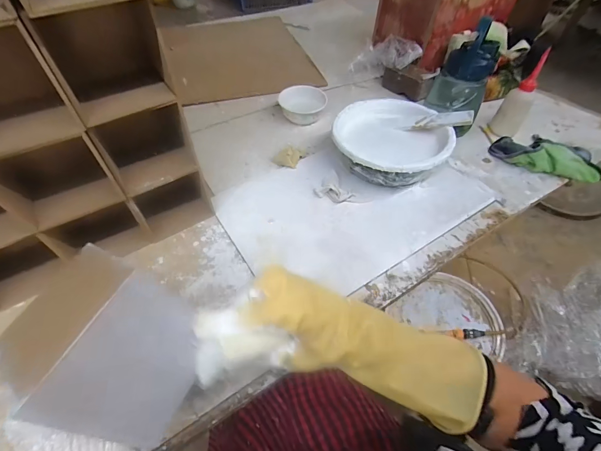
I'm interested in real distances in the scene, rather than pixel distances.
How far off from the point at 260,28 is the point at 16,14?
3.204 ft

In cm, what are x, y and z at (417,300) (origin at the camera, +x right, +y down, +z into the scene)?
(32.7, 20.8, 87.2)

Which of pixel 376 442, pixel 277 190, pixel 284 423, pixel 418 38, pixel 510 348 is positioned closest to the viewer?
pixel 376 442

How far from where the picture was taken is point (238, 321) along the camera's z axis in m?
0.259

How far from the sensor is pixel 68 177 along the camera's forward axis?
0.469m

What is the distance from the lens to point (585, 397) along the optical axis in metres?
0.944

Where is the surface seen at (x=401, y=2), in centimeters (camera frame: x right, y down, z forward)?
(27.1, -59.7, 83.7)

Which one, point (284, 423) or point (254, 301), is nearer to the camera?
point (254, 301)

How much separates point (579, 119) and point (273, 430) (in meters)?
0.959

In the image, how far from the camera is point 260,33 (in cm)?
105.8

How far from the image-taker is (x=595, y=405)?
3.094 feet

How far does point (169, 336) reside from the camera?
25.2cm

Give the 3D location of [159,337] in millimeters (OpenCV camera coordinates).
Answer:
(-111, 88, 246)

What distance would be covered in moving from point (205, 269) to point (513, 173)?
2.021 ft

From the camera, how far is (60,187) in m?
0.465

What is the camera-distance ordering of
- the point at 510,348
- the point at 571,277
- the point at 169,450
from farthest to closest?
1. the point at 571,277
2. the point at 510,348
3. the point at 169,450

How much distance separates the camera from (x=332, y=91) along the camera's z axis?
85.7 centimetres

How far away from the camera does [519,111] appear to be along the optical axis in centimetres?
69.2

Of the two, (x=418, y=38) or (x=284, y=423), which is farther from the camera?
(x=418, y=38)

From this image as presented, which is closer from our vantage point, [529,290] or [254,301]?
[254,301]

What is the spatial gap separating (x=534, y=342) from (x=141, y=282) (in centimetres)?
124.2

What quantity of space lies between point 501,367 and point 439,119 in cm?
44.9

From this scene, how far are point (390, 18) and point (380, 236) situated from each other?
0.708m
